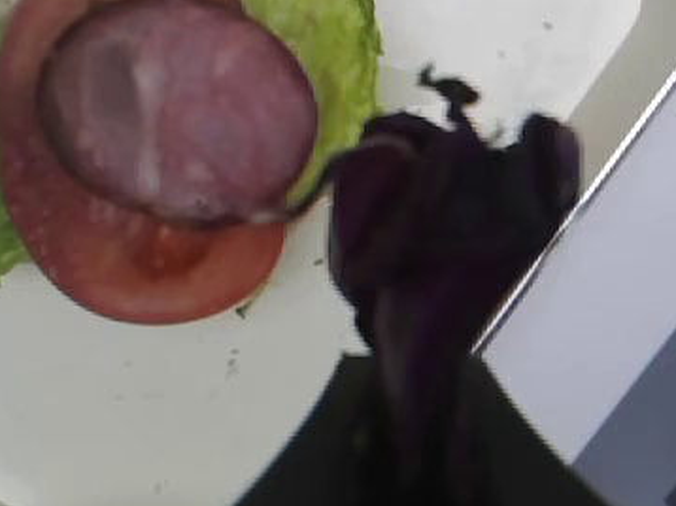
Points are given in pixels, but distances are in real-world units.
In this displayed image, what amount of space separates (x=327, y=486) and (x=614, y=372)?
22.2cm

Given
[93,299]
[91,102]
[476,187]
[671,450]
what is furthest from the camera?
[671,450]

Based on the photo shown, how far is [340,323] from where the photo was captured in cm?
27.4

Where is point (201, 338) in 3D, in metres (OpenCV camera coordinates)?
(-0.039, 0.025, 0.272)

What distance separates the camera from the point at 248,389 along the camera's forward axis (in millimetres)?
278

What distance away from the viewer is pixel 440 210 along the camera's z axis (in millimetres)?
106

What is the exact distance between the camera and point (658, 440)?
1.673ft

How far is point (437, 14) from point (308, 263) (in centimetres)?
7.9

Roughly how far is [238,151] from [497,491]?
0.478 feet

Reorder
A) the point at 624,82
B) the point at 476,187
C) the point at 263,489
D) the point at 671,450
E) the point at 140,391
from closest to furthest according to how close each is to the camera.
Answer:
1. the point at 263,489
2. the point at 476,187
3. the point at 624,82
4. the point at 140,391
5. the point at 671,450

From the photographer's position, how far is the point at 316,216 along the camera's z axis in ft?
0.86

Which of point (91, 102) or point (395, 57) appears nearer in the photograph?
point (91, 102)

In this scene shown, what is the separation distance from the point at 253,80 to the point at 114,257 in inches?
2.14

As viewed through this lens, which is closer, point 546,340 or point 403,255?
point 403,255

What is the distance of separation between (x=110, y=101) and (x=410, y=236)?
4.79 inches

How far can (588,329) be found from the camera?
0.28 meters

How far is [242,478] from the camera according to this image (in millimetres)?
287

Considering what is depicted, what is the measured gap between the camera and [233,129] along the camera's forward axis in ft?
0.71

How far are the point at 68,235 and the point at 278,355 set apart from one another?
7.8 centimetres

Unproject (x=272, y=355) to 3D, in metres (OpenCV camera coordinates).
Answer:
(-0.019, 0.030, 0.275)

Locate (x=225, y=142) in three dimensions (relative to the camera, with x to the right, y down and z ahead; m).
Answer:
(-0.026, -0.026, 0.215)

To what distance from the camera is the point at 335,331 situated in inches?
10.81

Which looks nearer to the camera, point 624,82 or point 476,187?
point 476,187
